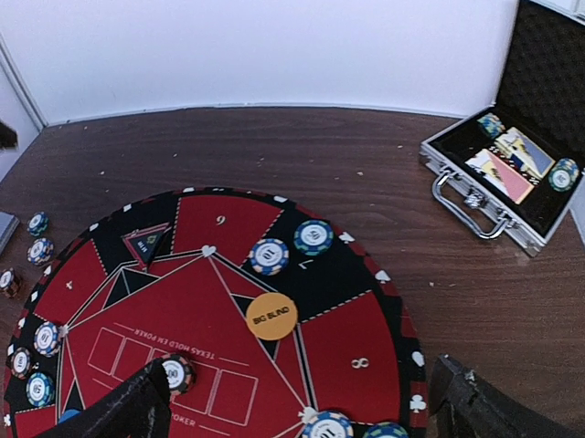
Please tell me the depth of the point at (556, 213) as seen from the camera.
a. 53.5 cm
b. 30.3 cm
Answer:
b
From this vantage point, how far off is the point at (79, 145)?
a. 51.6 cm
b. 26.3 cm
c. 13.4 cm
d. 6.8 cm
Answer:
a
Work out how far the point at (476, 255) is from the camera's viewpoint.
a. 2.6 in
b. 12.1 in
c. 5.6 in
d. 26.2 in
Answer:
b
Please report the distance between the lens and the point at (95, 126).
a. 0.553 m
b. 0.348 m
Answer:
a
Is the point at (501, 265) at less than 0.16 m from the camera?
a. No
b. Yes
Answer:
a
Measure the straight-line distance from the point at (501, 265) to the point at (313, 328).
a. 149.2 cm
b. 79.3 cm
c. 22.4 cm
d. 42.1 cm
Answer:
c
